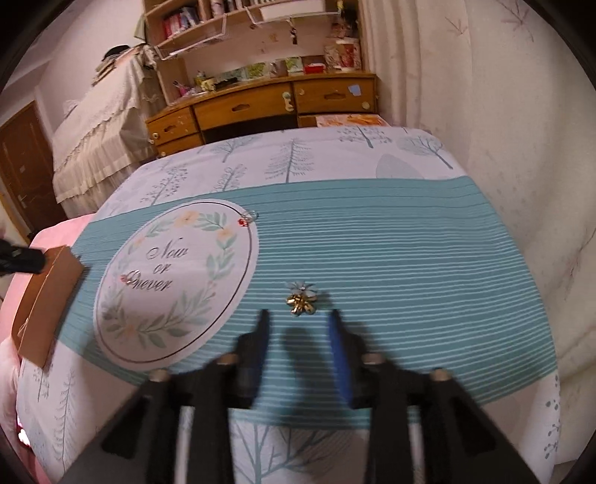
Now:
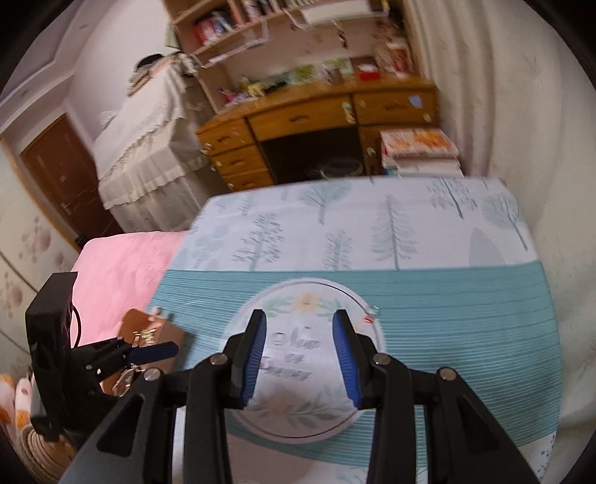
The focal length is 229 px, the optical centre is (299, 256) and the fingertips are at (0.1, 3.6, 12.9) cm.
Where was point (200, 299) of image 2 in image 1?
[104, 237]
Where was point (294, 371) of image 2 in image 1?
[157, 282]
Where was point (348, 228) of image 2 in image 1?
[247, 161]
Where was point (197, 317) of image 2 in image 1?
[97, 252]
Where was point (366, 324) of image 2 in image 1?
[241, 227]
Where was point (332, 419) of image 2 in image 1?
[183, 335]
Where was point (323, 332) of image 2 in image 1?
[194, 240]
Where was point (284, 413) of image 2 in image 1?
[137, 331]
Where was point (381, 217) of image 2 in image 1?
[282, 151]
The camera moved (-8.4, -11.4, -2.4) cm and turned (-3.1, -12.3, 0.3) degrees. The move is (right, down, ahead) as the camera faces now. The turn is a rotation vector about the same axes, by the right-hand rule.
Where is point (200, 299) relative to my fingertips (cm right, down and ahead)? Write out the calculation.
In image 1: (104, 237)
Lens distortion: too large to triangulate
Depth by eye ≈ 34.3 cm
Right of the camera ≈ -16.0 cm
Down from the camera ≈ 7.0 cm
From the fingertips = (right, down, depth) − fingertips = (-16.0, 7.0, 34.3) − (0.1, 3.6, 12.9) = (-16.1, 3.4, 21.4) cm
If I closed now, would that point be between the fingertips? no
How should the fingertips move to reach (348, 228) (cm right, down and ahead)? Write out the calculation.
In image 1: (247, 161)
Lens distortion: too large to triangulate
Depth by eye ≈ 33.6 cm
Right of the camera ≈ 7.4 cm
Down from the camera ≈ -4.3 cm
From the fingertips = (right, down, depth) − fingertips = (7.4, -4.3, 33.6) − (0.1, 3.6, 12.9) = (7.3, -7.9, 20.7) cm
If I closed now, would that point be between the fingertips? no
